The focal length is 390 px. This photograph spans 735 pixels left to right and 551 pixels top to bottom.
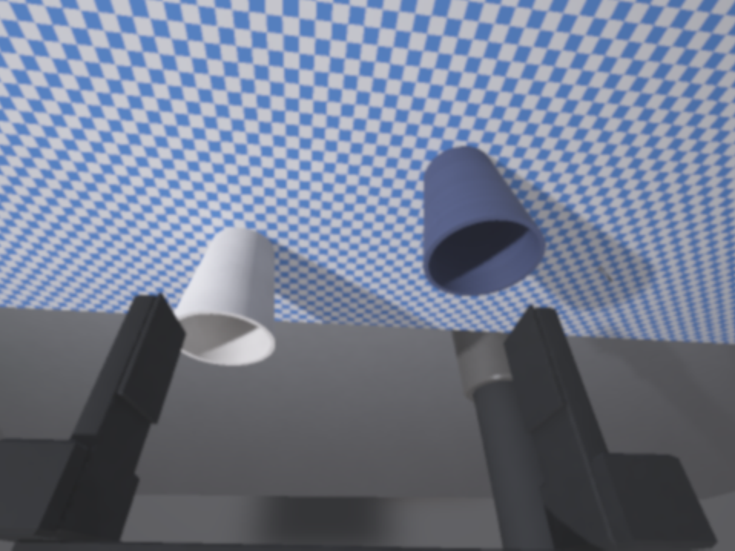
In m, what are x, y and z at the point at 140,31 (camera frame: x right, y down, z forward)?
(-0.116, -0.124, 0.195)

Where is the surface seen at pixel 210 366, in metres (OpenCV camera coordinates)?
(-0.747, 0.431, 1.838)

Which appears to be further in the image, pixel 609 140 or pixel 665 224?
pixel 665 224

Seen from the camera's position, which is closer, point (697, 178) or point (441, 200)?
point (441, 200)

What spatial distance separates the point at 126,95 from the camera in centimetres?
21.9

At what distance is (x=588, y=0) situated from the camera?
19.4 centimetres

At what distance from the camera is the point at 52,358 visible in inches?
68.48

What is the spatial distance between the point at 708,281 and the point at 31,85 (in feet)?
1.768

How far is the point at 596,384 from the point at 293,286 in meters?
2.249

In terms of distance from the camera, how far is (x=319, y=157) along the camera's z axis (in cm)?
25.5

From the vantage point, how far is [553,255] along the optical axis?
0.337m

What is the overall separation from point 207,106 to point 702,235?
1.255 ft

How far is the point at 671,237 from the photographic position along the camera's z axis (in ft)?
1.064

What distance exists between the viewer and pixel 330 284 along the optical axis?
0.357 m

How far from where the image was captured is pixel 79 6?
0.186 m

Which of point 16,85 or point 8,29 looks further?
point 16,85

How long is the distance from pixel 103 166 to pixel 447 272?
236mm
